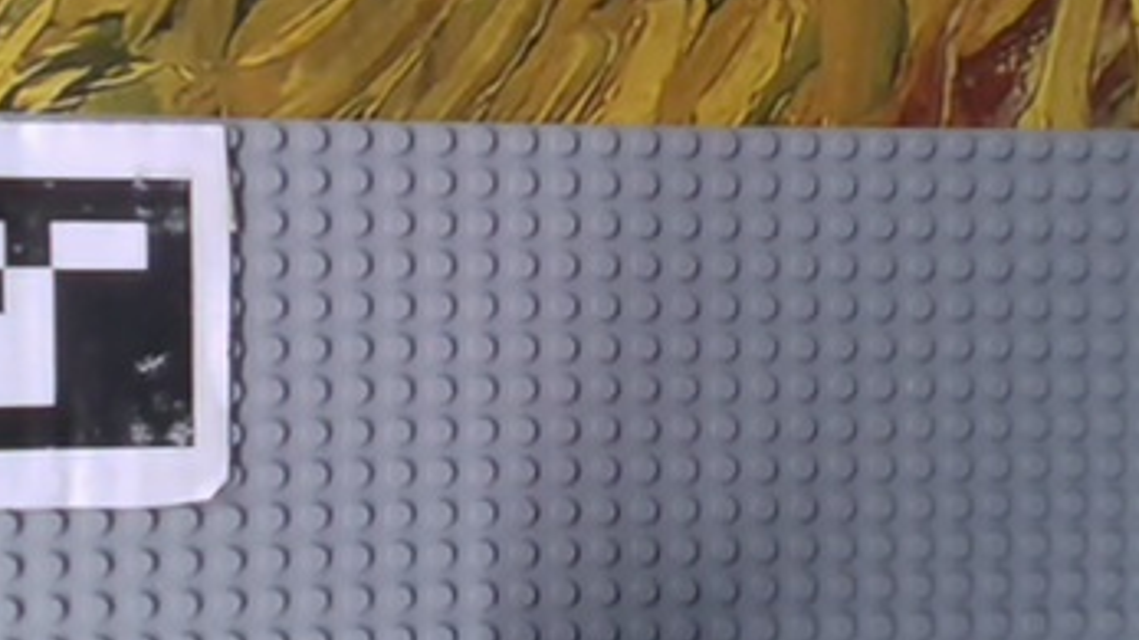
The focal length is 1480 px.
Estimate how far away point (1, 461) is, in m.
0.271
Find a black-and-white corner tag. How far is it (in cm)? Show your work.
Position in the image: (34, 224)
Edge pixels: (36, 119), (36, 507)
Apparent size = 507 - 119 = 388 px
True size: about 7.1 cm
Distance from the camera = focal length * true size / apparent size = 1480 * 7.1 / 388 = 27.1 cm
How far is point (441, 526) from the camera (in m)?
0.283
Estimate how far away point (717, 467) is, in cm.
29.0
